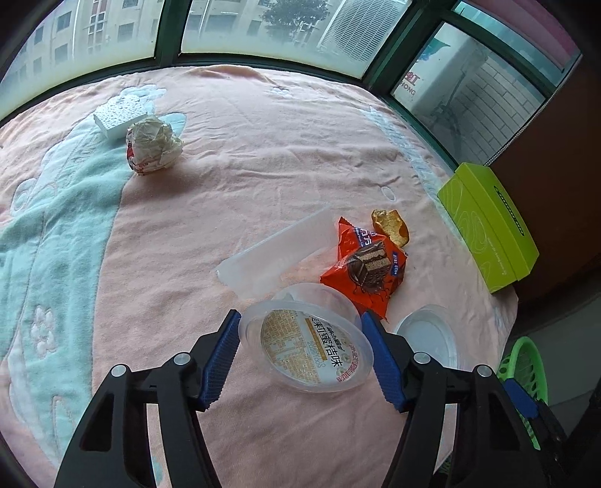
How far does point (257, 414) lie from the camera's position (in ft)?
0.40

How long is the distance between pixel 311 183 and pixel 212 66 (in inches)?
13.32

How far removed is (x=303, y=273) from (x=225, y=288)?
0.06 meters

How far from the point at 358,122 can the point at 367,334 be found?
41.5 centimetres

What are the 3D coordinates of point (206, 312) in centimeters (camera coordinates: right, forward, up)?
(-6.3, 14.3, -3.8)

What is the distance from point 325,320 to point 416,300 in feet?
0.54

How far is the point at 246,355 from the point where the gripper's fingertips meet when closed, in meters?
0.05

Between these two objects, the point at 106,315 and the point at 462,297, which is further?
the point at 462,297

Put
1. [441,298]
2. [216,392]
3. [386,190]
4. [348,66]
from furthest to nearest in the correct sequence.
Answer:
[348,66] > [386,190] > [441,298] > [216,392]

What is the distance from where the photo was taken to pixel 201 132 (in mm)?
224

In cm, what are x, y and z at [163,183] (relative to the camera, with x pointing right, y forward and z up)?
(-12.1, 17.3, 6.5)

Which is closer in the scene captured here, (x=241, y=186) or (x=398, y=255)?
(x=398, y=255)

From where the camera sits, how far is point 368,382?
156mm

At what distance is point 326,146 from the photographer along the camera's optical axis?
291 millimetres

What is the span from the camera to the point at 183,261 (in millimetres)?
154

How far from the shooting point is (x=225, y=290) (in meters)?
0.15

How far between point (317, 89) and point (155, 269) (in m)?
0.48

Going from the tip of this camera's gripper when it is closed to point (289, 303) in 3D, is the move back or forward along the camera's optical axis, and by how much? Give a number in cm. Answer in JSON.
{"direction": "back", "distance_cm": 2.7}

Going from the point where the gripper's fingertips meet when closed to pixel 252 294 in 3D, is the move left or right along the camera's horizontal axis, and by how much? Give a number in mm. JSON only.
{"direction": "left", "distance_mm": 33}

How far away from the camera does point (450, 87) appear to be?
617mm

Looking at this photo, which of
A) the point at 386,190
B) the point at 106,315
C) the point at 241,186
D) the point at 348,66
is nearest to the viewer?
the point at 106,315

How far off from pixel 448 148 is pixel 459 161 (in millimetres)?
87

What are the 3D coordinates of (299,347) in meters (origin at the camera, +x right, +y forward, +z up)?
(0.000, 0.111, -0.046)

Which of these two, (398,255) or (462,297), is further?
(462,297)

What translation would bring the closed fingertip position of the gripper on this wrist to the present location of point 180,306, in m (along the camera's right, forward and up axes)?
(-0.080, 0.008, 0.001)

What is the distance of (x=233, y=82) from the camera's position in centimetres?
31.4

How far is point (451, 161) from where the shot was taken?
50.8cm
